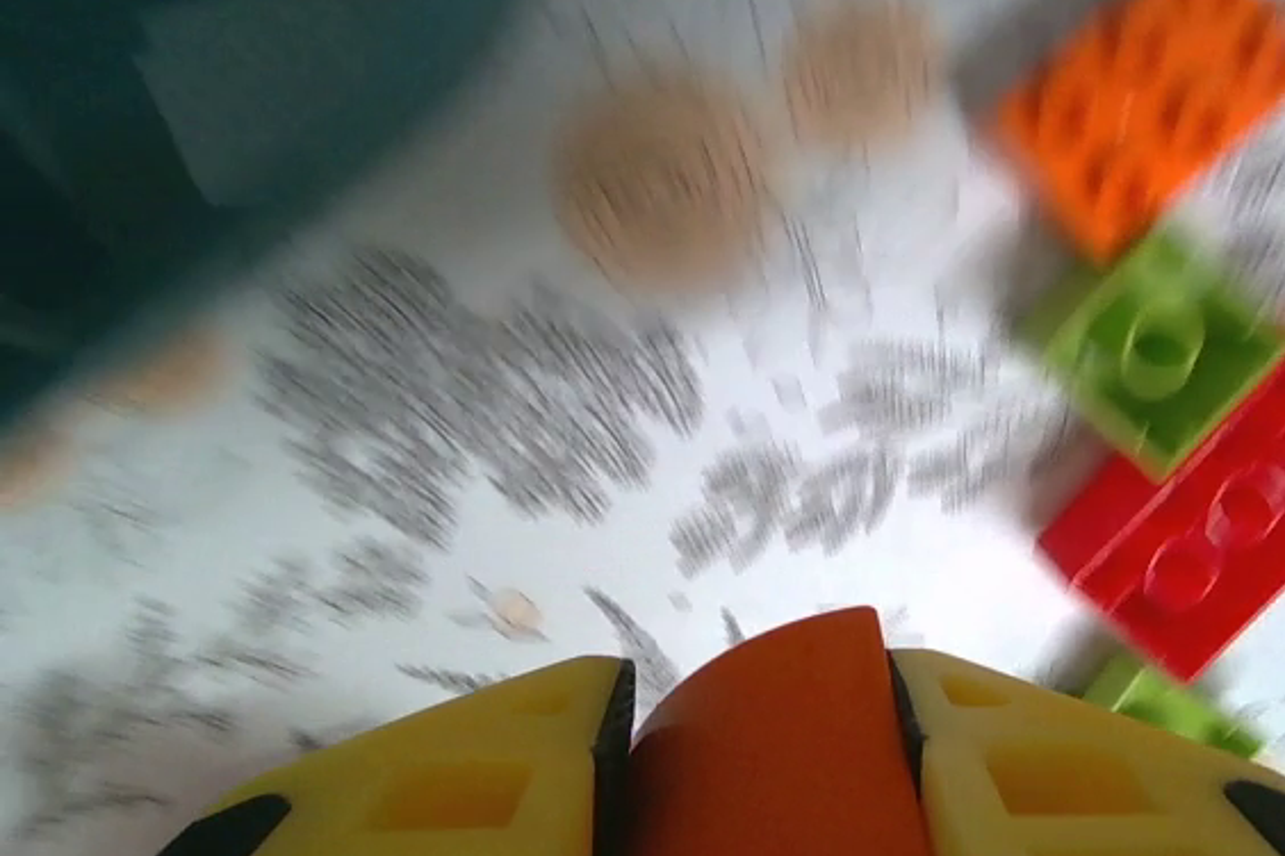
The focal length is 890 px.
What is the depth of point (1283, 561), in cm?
15.8
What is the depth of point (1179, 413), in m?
0.154
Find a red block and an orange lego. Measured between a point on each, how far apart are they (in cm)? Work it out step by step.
Red block: at (1181, 558), depth ≈ 15.9 cm
Orange lego: at (1163, 83), depth ≈ 14.6 cm
Difference across the image ≈ 8.2 cm
Depth difference = 15.9 - 14.6 = 1.3 cm
Total distance = sqrt(difference across the image^2 + depth difference^2) = sqrt(8.2^2 + 1.3^2) = 8.3 cm
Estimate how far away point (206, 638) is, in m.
0.184
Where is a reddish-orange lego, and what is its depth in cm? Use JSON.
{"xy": [771, 786], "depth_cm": 7.2}
